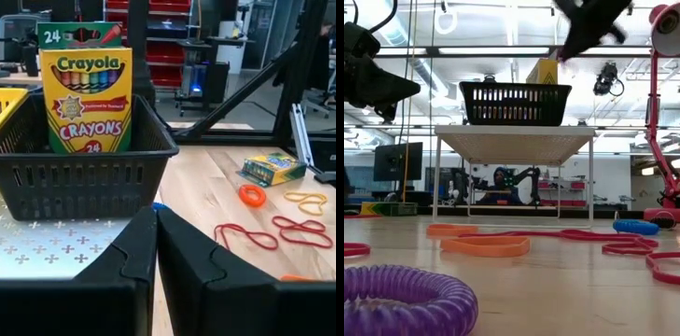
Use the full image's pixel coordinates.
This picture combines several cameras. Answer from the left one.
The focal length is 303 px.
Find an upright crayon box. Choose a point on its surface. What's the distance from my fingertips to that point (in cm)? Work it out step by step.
Where the fingertips would meet: at (157, 224), depth ≈ 11.0 cm
Upright crayon box: at (85, 89), depth ≈ 24.7 cm
Ahead = object depth - fingertip depth = 24.7 - 11.0 = 13.7 cm
Right of the fingertips ≈ -4.6 cm
Down from the fingertips ≈ -8.6 cm
Distance = √(ahead² + right² + down²) = √(13.7² + (-4.6)² + (-8.6)²) = 16.8 cm
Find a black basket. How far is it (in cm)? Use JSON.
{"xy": [77, 173], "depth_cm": 17.4}
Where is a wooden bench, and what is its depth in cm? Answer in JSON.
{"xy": [203, 202], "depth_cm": 49.6}
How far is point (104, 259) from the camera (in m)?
0.07
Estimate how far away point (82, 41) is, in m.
0.25
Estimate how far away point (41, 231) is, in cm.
19.0
